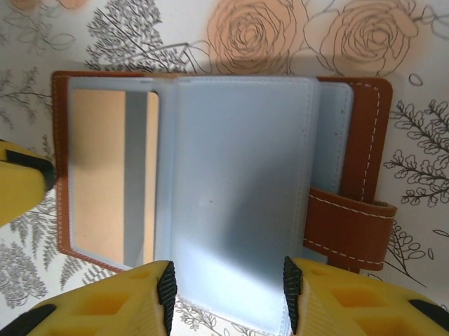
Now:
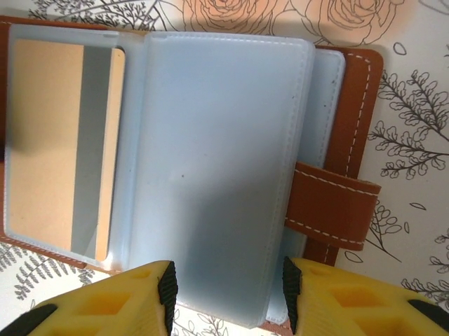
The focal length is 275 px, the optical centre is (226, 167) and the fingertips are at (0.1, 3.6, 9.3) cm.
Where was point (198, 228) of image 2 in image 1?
[228, 249]
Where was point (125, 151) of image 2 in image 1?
[163, 181]
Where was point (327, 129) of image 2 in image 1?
[340, 154]
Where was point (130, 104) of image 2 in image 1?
[165, 140]
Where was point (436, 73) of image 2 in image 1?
out of view
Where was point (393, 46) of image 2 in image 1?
[409, 77]
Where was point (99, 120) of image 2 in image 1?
[140, 154]
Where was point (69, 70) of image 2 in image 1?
[114, 112]
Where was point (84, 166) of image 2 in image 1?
[131, 193]
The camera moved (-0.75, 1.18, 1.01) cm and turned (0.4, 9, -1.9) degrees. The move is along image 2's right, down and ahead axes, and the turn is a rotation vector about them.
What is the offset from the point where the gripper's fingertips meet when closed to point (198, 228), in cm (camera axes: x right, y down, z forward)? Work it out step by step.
Same point in image 1: (228, 249)
Lens distortion: small
Without the rotation = (228, 249) rotated by (-0.4, -9, 1.9) degrees = (182, 251)
Disparity in y = 251 − 228 = 23 px
Pixels from centre = 251 − 167 = 84 px
Depth = (focal length × move down − pixels from centre × move ahead) ÷ disparity = (275 × 1.18 − 84 × 1.01) ÷ 23 = (324.5 − 84.84) ÷ 23 = 239.66 ÷ 23 = 10.4 cm
Right of the camera = (x − centre x) × depth ÷ focal length = (198 − 226) × 10.4 ÷ 275 = -1.1 cm
Down from the camera = (y − centre y) × depth ÷ focal length = (228 − 167) × 10.4 ÷ 275 = 2.3 cm
From the fingertips = (right, down, depth) − fingertips = (-1.1, 2.3, 10.4) − (0.1, 3.6, 9.3) = (-1.2, -1.3, 1.1) cm
Between the fingers? no
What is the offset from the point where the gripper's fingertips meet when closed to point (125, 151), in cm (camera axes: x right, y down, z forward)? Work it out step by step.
Same point in image 1: (163, 181)
Lens distortion: small
Without the rotation = (163, 181) rotated by (-0.4, -9, 1.9) degrees = (115, 181)
Disparity in y = 181 − 151 = 30 px
Pixels from centre = 181 − 167 = 14 px
Depth = (focal length × move down − pixels from centre × move ahead) ÷ disparity = (275 × 1.18 − 14 × 1.01) ÷ 30 = (324.5 − 14.14) ÷ 30 = 310.36 ÷ 30 = 10.3 cm
Right of the camera = (x − centre x) × depth ÷ focal length = (125 − 226) × 10.3 ÷ 275 = -3.8 cm
Down from the camera = (y − centre y) × depth ÷ focal length = (151 − 167) × 10.3 ÷ 275 = -0.6 cm
From the fingertips = (right, down, depth) − fingertips = (-3.8, -0.6, 10.3) − (0.1, 3.6, 9.3) = (-3.9, -4.2, 1.0) cm
Between the fingers? no
